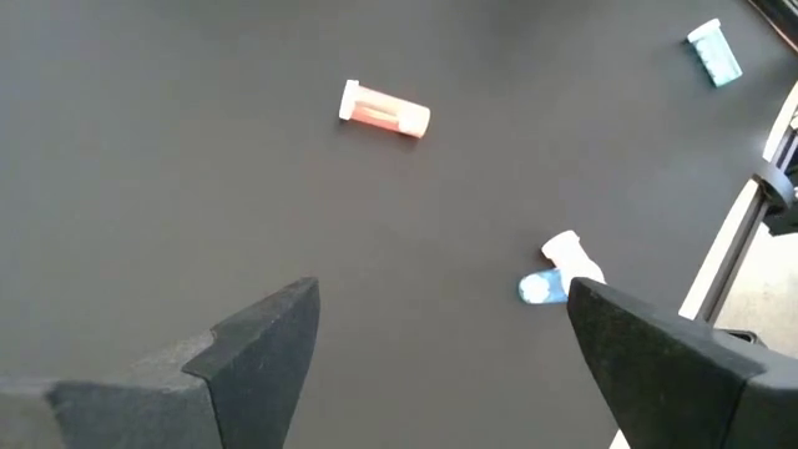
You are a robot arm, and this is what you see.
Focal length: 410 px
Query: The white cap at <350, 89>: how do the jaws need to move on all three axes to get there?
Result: Left 46 mm / up 51 mm / forward 200 mm.
